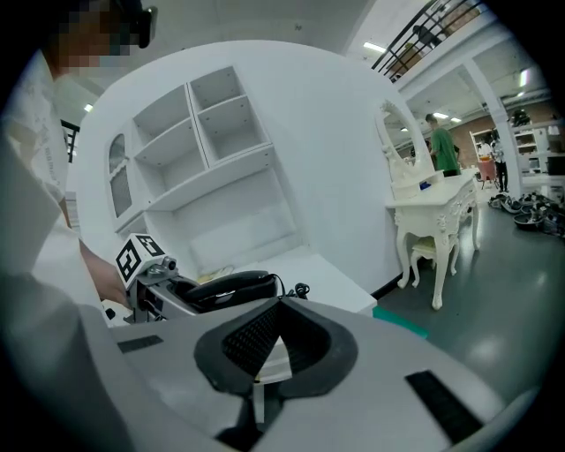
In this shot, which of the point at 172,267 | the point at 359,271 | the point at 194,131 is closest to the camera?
the point at 172,267

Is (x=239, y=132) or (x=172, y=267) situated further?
(x=239, y=132)

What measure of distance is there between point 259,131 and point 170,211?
2.204 ft

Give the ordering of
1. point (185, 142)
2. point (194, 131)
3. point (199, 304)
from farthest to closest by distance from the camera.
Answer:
point (185, 142), point (194, 131), point (199, 304)

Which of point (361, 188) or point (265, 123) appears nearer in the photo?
point (265, 123)

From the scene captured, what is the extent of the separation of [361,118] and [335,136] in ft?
1.069

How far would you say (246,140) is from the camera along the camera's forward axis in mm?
676

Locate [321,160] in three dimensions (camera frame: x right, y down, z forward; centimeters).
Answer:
(23.3, -41.0, 74.2)

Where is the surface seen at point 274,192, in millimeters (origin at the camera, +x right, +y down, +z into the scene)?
(-53, -200, 747)

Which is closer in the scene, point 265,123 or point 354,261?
point 265,123

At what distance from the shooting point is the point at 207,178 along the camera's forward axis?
0.525 m

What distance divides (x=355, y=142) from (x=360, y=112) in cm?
30.3

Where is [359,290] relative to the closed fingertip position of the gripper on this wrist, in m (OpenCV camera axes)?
(0.182, 0.092, 0.158)

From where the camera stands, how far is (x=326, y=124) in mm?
718

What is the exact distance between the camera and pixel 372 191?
0.805 metres

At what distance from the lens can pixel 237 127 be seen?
2.132 feet

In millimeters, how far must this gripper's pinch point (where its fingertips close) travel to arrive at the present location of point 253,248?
685

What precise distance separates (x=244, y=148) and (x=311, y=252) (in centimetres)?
67.1

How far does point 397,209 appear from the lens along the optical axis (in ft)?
2.470

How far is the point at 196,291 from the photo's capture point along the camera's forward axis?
0.172m

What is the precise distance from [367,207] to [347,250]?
0.326 metres

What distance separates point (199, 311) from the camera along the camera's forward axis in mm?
154

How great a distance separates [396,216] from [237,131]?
1186 mm

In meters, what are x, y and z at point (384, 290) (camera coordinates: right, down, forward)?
(0.850, 0.531, 0.902)

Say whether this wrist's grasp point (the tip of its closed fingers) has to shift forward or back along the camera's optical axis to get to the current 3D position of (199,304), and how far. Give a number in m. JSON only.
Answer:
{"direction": "forward", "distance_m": 0.059}

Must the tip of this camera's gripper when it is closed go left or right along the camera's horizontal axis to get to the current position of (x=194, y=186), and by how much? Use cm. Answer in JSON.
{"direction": "left", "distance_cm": 40.3}

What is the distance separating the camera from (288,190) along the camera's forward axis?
604 mm
